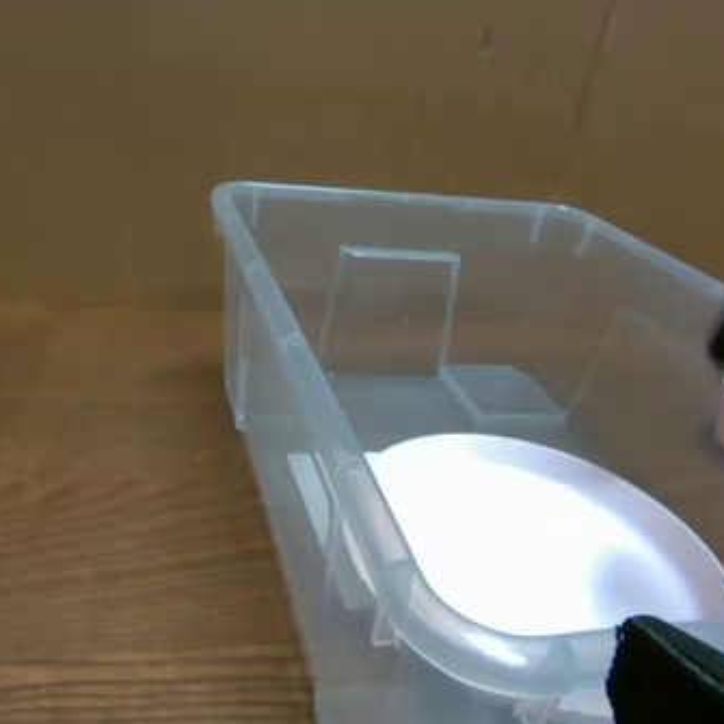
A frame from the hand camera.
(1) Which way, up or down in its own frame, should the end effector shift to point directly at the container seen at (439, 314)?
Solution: down
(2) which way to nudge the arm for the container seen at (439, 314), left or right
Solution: right
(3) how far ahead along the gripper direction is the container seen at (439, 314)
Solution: about 39.2 centimeters
